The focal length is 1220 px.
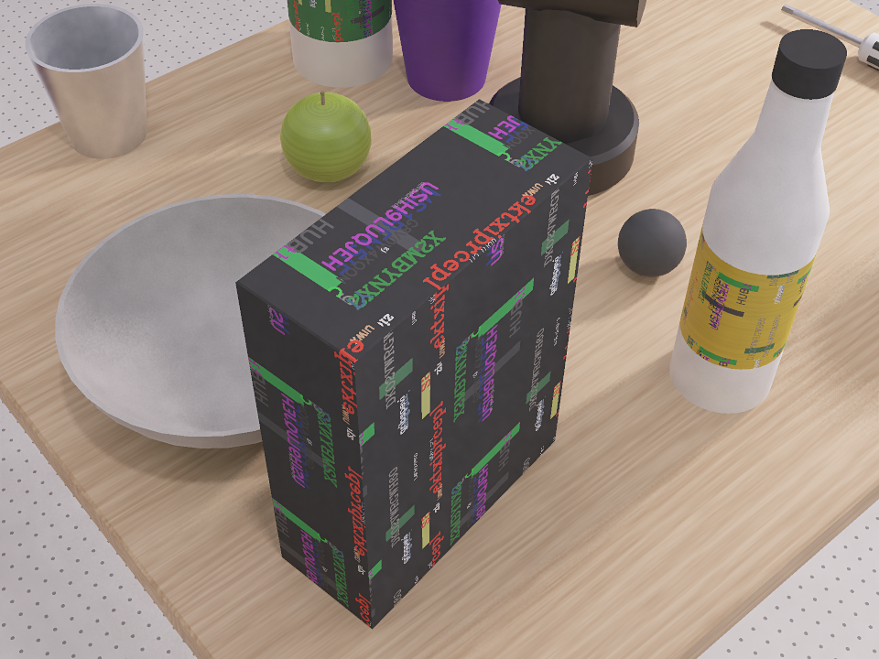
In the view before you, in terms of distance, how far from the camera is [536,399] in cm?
62.9

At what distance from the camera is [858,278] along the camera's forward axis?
2.545ft

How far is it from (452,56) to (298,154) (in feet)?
0.46

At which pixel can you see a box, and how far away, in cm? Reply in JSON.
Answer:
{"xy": [416, 352], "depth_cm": 49.1}

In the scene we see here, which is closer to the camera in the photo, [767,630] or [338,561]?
[338,561]

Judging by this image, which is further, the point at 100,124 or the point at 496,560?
the point at 100,124

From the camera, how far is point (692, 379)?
696 millimetres

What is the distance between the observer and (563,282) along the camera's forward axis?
57.8 cm

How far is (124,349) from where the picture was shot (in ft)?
2.34

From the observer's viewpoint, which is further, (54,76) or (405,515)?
(54,76)

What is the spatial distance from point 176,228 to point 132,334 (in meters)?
0.07

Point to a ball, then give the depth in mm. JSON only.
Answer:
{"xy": [652, 243], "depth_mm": 744}

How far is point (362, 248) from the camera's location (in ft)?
1.62

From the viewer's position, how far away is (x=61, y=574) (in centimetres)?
156.0

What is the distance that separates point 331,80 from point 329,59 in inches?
0.73

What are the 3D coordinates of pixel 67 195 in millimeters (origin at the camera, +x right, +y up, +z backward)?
(-251, 90, -821)

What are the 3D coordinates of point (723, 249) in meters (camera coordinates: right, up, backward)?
(0.144, 0.041, -0.619)

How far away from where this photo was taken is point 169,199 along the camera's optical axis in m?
0.82

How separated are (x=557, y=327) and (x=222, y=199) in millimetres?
248
